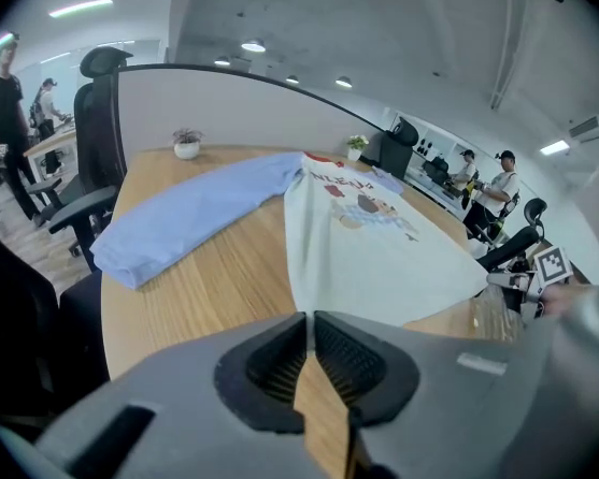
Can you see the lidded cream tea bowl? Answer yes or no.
no
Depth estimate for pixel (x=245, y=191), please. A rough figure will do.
28 centimetres
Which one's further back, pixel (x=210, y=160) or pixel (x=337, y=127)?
pixel (x=337, y=127)
